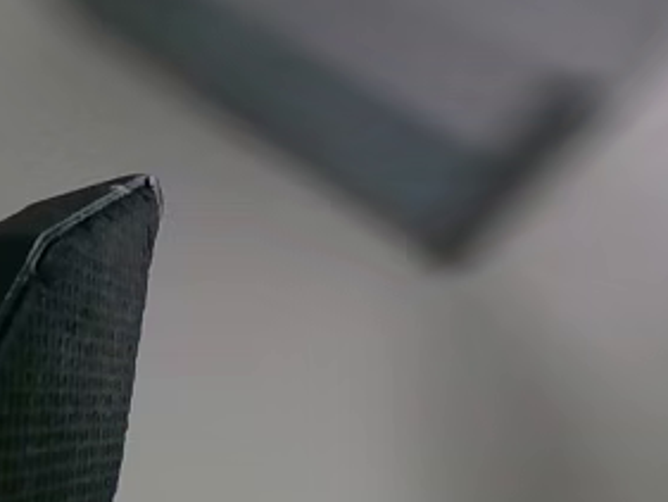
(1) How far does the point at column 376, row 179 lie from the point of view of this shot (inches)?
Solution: Somewhere near 9.0 in.
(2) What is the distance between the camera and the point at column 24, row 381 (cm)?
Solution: Somewhere near 7.0 cm.
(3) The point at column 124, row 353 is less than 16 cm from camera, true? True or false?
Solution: True.
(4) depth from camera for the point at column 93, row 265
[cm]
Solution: About 8.4 cm.
